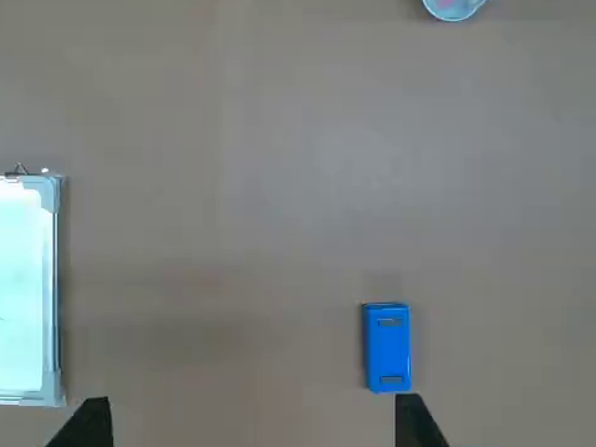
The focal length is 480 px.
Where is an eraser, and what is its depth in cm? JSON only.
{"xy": [386, 348], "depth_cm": 59.9}
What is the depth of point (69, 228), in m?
0.62
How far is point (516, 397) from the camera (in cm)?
63.6
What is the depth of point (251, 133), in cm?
61.8
